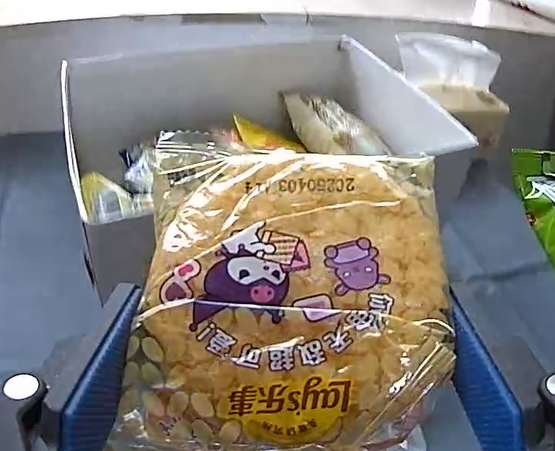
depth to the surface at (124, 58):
38.2 cm
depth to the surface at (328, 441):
9.4 cm
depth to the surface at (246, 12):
47.0 cm
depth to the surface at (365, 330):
10.3 cm
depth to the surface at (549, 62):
64.3 cm
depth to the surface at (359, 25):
51.5 cm
